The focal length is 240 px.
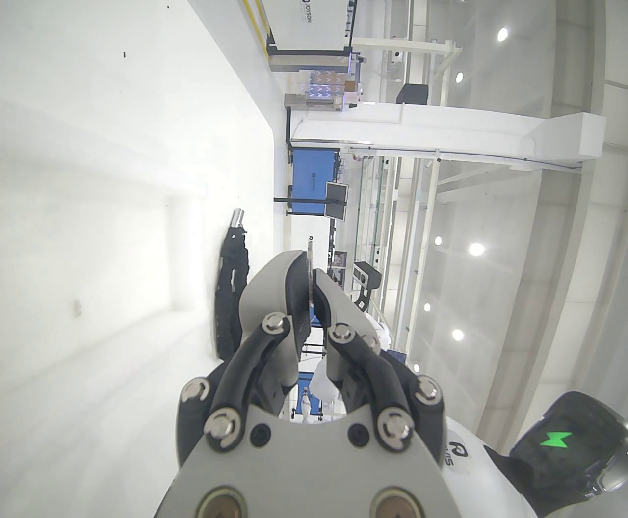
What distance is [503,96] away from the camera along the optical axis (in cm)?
377.7

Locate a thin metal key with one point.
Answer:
[310, 264]

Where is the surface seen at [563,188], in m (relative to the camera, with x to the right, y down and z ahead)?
(4.214, -1.354, 3.551)

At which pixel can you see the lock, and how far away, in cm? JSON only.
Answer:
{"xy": [230, 284], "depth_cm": 42.7}

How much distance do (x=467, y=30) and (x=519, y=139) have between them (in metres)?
2.559

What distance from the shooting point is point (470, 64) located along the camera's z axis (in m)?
4.178

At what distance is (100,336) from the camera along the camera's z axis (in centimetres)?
16.9

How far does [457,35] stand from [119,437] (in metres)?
6.845

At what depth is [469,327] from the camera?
4624 millimetres

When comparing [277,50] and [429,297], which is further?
[429,297]

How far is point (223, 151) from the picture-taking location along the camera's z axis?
15.88 inches

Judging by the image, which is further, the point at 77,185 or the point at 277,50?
the point at 277,50

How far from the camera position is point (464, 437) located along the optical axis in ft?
1.494

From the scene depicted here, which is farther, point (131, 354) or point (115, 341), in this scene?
point (131, 354)

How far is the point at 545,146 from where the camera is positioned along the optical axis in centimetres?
350.2

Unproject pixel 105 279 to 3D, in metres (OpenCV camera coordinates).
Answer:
(-0.156, 0.008, 0.173)

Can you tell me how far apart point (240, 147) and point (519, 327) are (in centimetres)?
527.8

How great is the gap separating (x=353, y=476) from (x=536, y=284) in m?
5.349

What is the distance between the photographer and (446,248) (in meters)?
5.160
